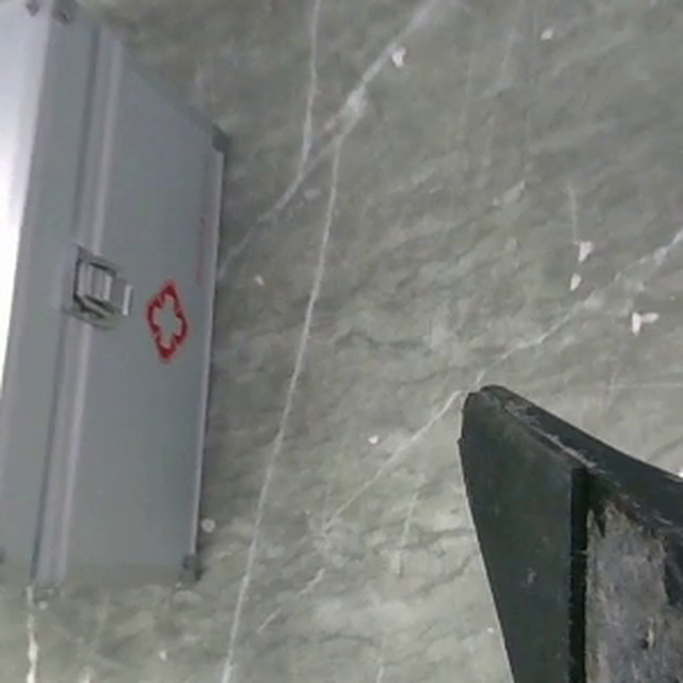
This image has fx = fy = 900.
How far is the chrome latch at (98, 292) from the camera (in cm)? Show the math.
Physical size ≈ 2.7 cm
Opposite edges: (85, 321), (111, 265)
Size in pixels = √((111 − 85)² + (321 − 265)²) = 62 px
Depth = focal length × physical size / size in pixels = 900 × 2.7 / 62 = 39.2 cm
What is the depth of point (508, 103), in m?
0.447
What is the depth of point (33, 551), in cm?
34.8
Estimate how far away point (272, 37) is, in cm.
52.6
